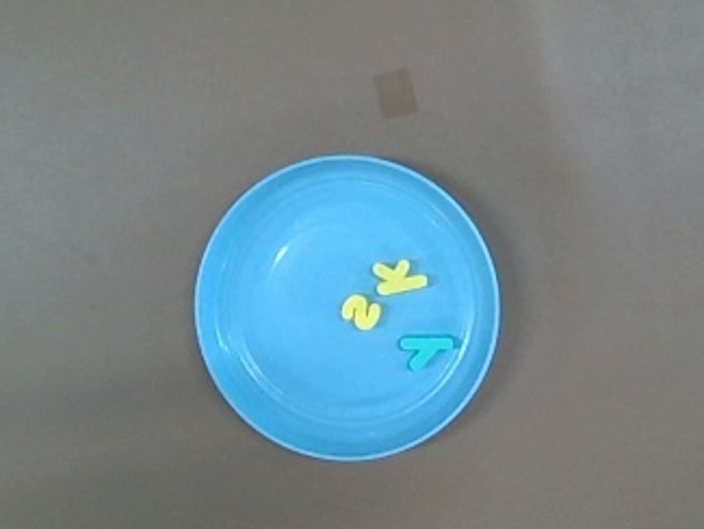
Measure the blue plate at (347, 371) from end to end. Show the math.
Physical size ≈ 19.8 cm
Edge pixels: (347, 157), (347, 460)
Apparent size = 460 − 157 = 303 px
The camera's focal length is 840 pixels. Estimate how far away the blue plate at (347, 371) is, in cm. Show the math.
Distance from the camera = focal length × physical size / apparent size = 840 × 19.8 / 303 = 54.9 cm
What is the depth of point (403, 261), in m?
0.556
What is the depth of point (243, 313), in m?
0.558
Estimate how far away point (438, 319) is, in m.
0.556
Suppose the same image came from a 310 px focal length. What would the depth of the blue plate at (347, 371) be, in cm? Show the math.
Distance from the camera = focal length × physical size / apparent size = 310 × 19.8 / 303 = 20.3 cm
